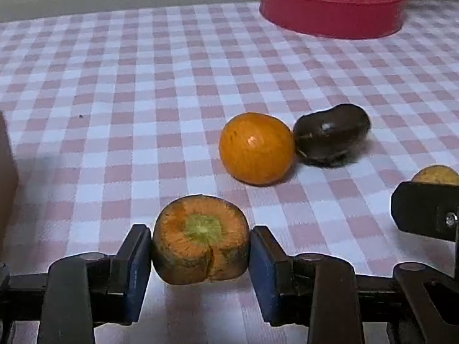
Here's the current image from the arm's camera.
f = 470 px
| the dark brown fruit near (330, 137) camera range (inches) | 9.0 |
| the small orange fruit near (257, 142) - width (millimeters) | 38 |
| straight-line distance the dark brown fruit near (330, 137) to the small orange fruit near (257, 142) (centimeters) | 3.9 |
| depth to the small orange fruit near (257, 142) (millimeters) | 223 |
